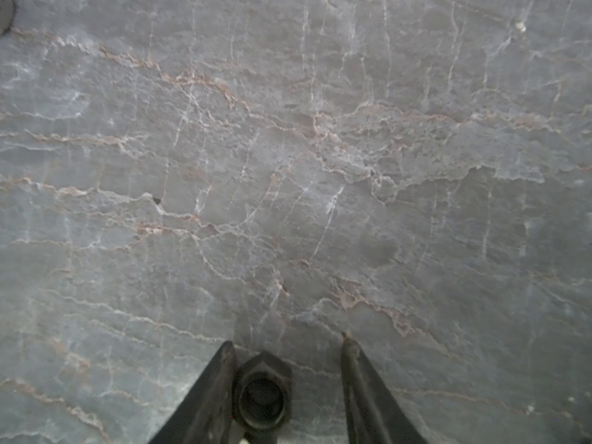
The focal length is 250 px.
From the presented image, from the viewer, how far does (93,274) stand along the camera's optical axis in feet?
0.331

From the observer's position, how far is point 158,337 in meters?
0.100

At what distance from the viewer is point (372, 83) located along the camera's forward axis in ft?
0.353

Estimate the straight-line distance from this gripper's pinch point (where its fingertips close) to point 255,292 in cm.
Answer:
2.5

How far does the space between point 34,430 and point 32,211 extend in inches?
3.18

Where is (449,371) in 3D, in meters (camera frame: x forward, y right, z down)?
(0.100, 0.059, 0.054)

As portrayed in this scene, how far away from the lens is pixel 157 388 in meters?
0.099

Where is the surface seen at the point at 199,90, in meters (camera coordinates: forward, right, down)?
(0.106, -0.042, -0.054)

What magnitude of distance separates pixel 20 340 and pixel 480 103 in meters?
0.211

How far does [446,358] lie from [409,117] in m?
0.091

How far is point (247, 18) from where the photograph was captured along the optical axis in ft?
0.357

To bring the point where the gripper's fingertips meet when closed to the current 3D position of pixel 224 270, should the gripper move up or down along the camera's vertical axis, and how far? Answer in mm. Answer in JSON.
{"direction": "up", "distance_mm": 29}

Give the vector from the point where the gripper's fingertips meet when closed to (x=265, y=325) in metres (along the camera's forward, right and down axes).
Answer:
(0.005, -0.008, -0.009)

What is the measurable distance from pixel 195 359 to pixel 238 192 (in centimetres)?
6.4

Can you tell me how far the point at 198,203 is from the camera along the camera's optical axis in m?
0.103

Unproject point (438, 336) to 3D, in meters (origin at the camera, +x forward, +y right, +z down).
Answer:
(0.101, 0.055, 0.042)

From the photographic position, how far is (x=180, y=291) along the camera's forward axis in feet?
0.331

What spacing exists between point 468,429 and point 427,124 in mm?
112

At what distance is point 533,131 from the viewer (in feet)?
0.351

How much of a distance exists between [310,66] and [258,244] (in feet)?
0.248

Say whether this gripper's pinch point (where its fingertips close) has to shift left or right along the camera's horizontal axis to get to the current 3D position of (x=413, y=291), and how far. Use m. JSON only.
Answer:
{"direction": "right", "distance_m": 0.051}

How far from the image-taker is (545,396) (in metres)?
0.100
